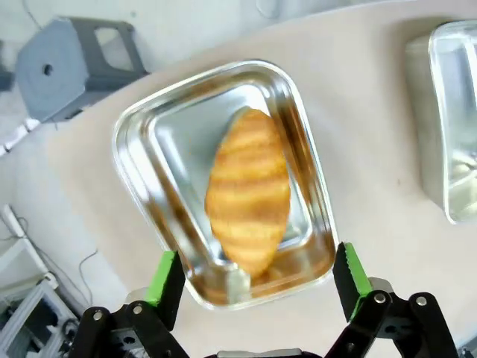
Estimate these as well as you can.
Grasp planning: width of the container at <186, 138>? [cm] 12.8 cm.
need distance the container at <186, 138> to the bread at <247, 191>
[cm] 7.0 cm.
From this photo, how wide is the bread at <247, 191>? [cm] 6.4 cm.
